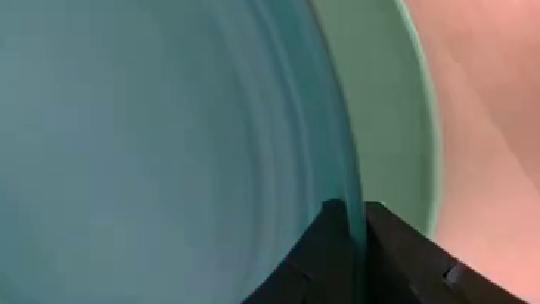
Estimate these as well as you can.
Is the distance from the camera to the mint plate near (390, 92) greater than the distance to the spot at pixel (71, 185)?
Yes.

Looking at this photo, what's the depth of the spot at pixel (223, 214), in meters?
Its depth is about 0.139m.

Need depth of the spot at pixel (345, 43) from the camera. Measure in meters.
0.197m from the camera.

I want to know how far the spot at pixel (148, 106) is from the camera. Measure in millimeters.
Depth: 141mm.

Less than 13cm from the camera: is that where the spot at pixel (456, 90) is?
No.

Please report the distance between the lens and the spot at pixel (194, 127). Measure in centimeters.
I'd estimate 13.6cm.

